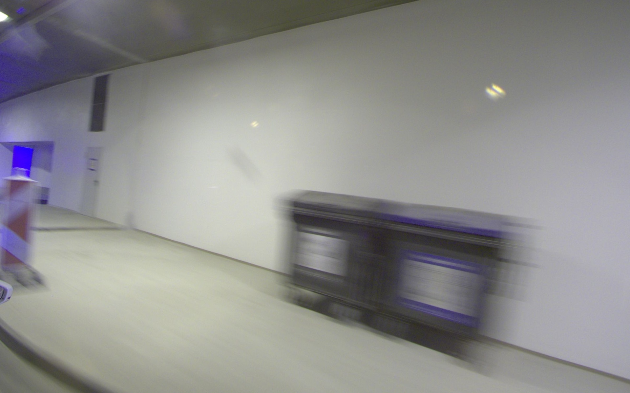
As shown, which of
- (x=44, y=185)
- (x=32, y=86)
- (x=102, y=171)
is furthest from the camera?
(x=44, y=185)

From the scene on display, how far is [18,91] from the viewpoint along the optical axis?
13582mm

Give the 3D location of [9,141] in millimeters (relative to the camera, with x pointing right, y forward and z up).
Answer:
(-14754, 15568, 2962)

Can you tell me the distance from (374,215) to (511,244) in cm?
132

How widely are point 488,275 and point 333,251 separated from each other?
1589mm

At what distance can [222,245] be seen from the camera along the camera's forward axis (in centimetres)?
652

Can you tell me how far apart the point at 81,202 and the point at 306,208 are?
31.1 feet

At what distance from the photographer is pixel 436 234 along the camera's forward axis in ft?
10.6

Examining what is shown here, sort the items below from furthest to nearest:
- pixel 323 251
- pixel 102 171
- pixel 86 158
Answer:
pixel 86 158, pixel 102 171, pixel 323 251

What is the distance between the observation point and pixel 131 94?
881cm

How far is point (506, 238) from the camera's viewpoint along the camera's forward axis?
9.65 feet

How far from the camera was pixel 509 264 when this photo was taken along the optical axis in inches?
122

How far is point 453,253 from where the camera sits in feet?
10.3

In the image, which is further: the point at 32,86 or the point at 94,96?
the point at 32,86

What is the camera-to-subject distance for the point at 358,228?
11.9 feet

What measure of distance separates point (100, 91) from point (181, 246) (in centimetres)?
630

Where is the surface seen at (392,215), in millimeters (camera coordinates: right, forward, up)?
(829, 3506, -108)

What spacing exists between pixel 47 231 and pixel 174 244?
9.38ft

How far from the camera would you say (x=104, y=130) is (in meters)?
9.53

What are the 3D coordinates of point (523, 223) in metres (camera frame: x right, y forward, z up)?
(2.40, 3.76, -0.20)

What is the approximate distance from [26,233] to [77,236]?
3.29 metres

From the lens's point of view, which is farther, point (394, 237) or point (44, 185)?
point (44, 185)

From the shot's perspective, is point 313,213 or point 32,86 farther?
point 32,86
